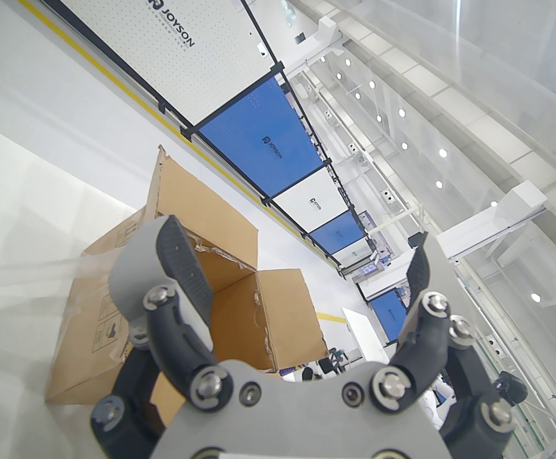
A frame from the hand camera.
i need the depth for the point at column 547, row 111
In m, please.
Around 3.4m.

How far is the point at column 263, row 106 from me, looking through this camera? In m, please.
Around 2.5m.

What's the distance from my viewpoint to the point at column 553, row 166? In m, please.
Around 3.8m.

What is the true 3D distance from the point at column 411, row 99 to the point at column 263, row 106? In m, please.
Around 5.4m.

